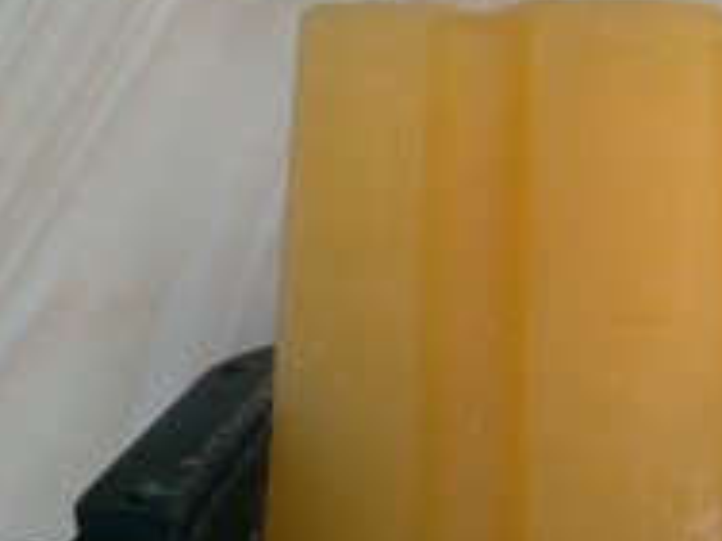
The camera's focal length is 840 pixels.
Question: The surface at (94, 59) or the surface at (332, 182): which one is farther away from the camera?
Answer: the surface at (94, 59)

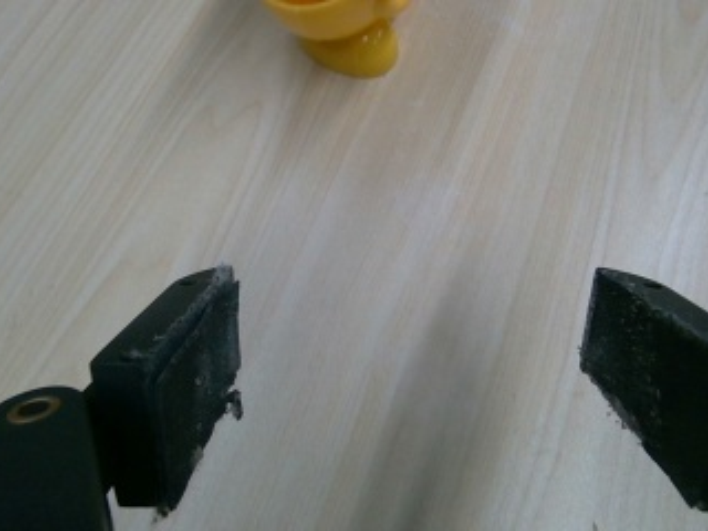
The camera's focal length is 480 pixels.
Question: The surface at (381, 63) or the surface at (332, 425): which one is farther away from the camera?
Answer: the surface at (381, 63)

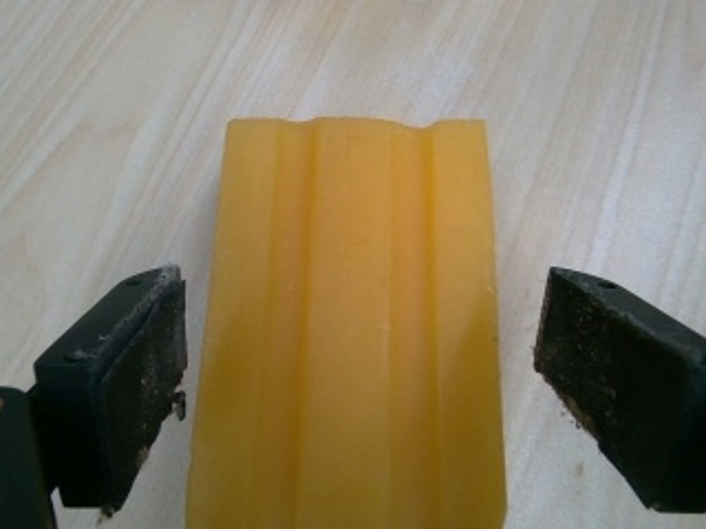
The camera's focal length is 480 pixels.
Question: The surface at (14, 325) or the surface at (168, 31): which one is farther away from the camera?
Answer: the surface at (168, 31)

